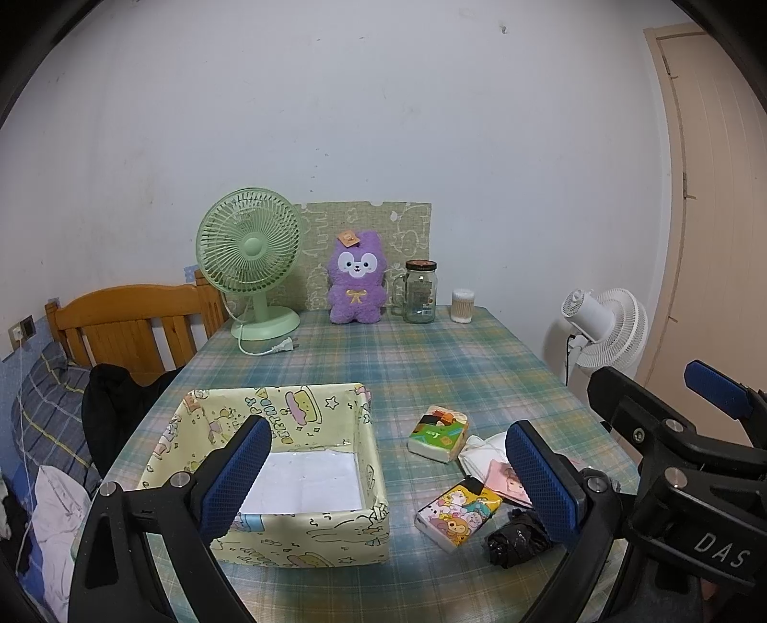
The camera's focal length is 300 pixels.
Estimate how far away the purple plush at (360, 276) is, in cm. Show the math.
Actual size ≈ 12.1 cm
Edges: (330, 277), (382, 276)
Size in the image = √((382 − 330)² + (277 − 276)²) = 52 px
Distance from the camera = focal length × actual size ÷ size in the image = 300 × 12.1 ÷ 52 = 69.8 cm
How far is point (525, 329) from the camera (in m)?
0.865
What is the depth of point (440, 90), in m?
0.553
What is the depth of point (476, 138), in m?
0.618
